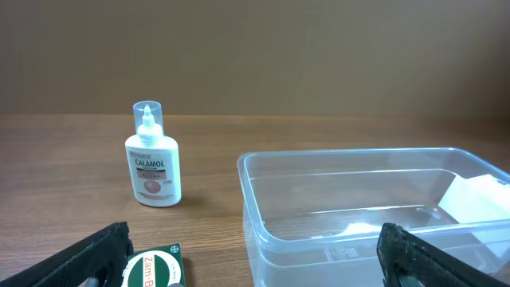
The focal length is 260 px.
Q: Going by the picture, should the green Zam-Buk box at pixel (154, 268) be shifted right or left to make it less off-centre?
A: right
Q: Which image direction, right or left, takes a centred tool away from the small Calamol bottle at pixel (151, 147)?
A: right
